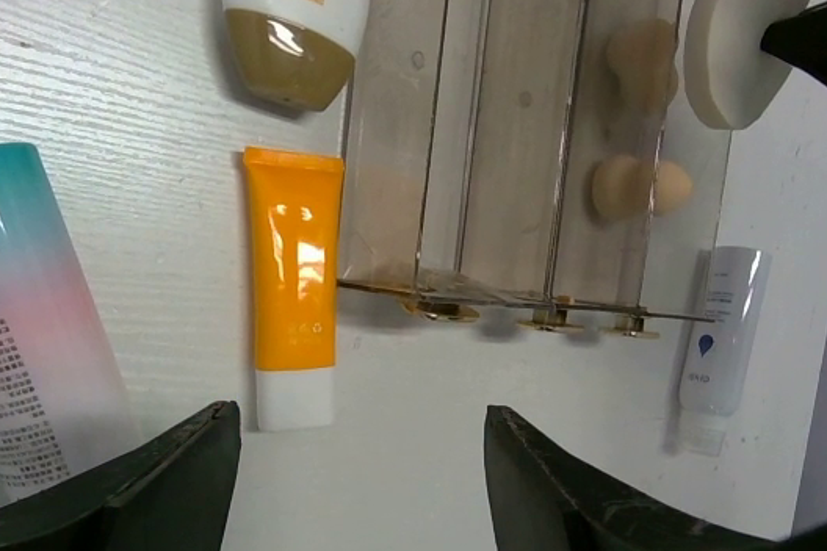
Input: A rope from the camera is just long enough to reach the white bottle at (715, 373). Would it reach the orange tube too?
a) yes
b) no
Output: a)
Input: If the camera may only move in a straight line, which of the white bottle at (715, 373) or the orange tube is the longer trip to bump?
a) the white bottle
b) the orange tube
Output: a)
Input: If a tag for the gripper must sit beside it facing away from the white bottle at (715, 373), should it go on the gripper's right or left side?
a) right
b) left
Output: b)
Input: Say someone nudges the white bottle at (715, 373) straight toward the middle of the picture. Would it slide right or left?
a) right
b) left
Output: b)
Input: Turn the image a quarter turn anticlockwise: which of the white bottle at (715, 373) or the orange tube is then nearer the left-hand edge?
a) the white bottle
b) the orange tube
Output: b)
